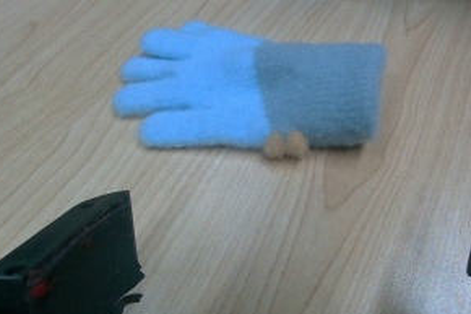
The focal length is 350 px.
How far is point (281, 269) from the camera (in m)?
0.126
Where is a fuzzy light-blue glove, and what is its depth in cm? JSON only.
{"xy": [228, 88], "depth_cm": 16.3}
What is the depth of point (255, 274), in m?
0.125
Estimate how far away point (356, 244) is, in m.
0.130
